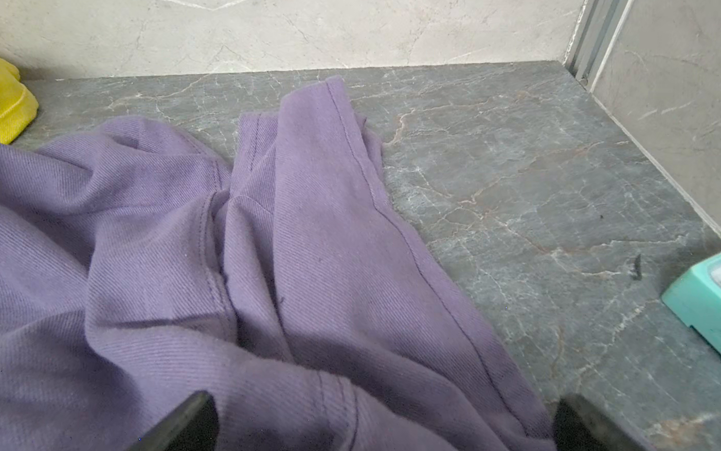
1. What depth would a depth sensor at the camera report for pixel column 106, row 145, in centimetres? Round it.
26 centimetres.
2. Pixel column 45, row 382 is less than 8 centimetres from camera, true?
No.
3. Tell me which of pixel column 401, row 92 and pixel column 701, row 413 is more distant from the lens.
Pixel column 401, row 92.
